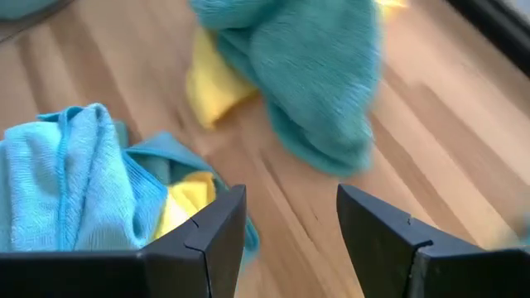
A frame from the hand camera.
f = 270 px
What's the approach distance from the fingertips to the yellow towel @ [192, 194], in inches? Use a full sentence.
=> The yellow towel @ [192, 194] lies ahead of the gripper tips, along the gripper axis, by 3.4 in.
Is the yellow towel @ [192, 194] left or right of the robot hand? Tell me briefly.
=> The yellow towel @ [192, 194] is positioned to the gripper's left.
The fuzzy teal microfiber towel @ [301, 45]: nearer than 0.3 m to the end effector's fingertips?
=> Yes.
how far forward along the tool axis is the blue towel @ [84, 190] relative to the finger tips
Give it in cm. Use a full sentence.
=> To be level with the blue towel @ [84, 190], the gripper must still advance 6.9 cm.
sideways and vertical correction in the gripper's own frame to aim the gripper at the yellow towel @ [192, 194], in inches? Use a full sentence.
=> The gripper should go 2.8 in to the left and 2.0 in down.
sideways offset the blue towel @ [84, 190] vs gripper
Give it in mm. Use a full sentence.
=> The horizontal offset in the image from the tool tip to the blue towel @ [84, 190] is 143 mm to the left.
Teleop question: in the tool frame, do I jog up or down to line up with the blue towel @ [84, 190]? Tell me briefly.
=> It's down in the gripper's frame.
